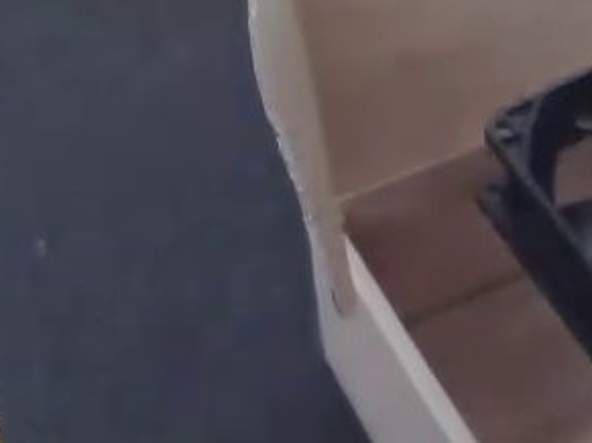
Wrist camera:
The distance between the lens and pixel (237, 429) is 15.5 inches.
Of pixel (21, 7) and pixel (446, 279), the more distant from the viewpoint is pixel (21, 7).
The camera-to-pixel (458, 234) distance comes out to 15.0 inches.
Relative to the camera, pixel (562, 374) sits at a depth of 15.6 inches.
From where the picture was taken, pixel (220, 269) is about 17.1 inches away.
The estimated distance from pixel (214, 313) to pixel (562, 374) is 5.2 inches.
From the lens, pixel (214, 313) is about 16.6 inches away.
